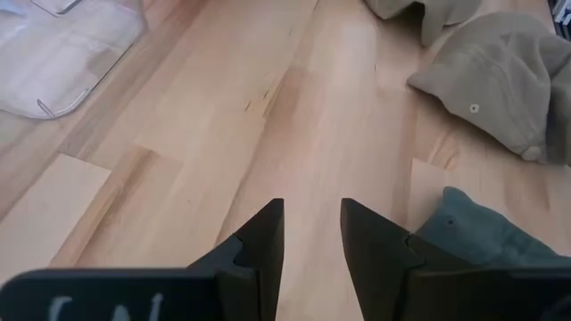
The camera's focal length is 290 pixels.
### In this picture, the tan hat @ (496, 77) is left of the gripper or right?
right

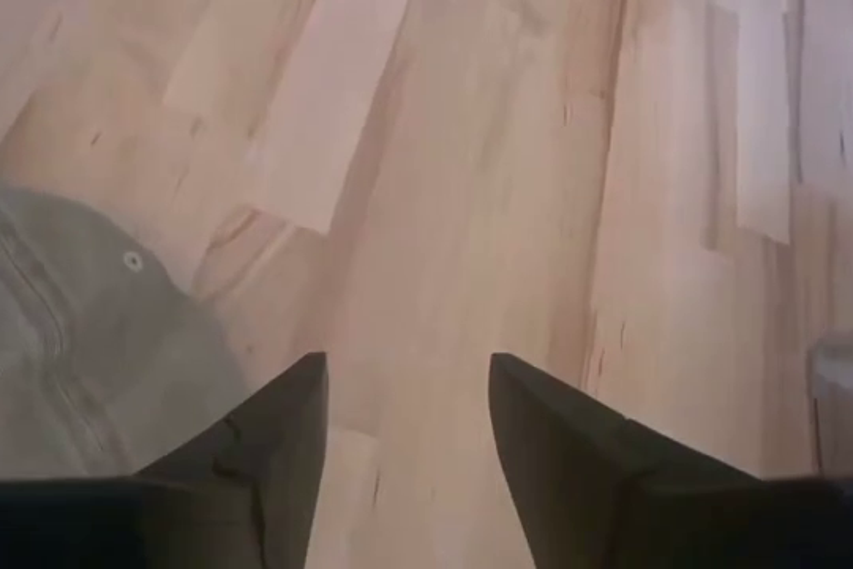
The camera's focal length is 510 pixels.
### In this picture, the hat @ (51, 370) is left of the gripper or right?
left

